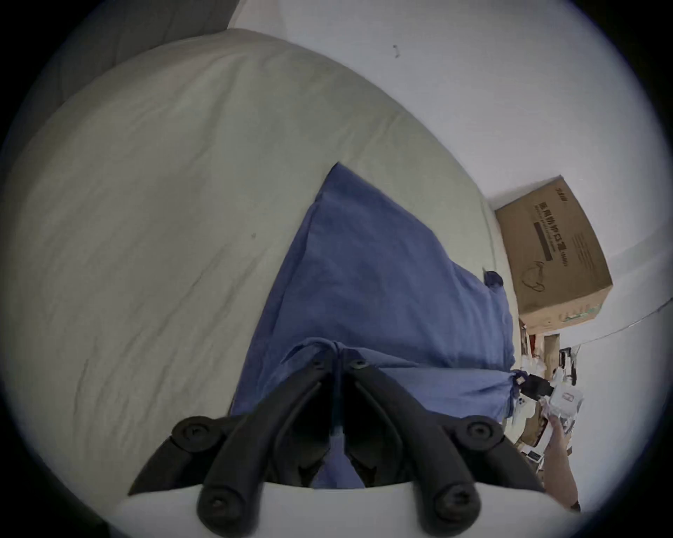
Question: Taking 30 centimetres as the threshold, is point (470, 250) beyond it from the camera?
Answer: Yep

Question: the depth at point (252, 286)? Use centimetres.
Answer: 12.8

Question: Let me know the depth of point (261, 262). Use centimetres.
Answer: 13.6

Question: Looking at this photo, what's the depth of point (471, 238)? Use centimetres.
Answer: 40.3

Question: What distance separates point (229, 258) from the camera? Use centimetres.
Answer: 12.5

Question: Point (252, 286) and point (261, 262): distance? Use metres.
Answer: 0.019

